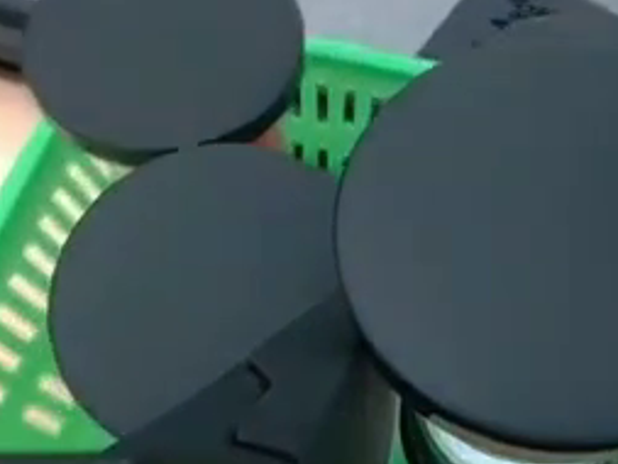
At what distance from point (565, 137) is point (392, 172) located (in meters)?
0.02

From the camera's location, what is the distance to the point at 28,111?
26.2cm

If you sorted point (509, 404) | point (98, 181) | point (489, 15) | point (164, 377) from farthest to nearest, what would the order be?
point (489, 15) → point (98, 181) → point (164, 377) → point (509, 404)

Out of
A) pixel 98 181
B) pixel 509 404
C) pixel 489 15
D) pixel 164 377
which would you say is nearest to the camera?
pixel 509 404

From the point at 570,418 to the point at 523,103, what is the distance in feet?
0.10

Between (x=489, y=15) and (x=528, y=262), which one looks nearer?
(x=528, y=262)

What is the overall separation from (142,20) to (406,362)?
0.293ft

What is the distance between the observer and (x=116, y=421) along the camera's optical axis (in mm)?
115

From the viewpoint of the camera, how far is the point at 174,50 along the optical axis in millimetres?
137

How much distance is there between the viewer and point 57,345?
11.9cm

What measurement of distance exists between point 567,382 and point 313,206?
61 millimetres

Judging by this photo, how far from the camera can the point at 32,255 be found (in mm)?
186

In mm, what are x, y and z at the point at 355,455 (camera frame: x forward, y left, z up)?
(81, -5, -22)

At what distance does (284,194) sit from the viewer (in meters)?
0.12

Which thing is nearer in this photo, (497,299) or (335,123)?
(497,299)

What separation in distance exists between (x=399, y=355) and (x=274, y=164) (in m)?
0.06

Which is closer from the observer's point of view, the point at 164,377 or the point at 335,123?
the point at 164,377

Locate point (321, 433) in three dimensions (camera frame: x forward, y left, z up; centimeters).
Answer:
(6.8, -0.1, -1.7)

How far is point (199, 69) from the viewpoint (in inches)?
5.32

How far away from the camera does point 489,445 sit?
0.248 ft

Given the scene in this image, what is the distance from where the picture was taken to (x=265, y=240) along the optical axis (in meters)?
0.12

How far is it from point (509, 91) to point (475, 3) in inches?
23.31

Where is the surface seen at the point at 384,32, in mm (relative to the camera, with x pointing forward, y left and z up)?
(1362, -133, 347)
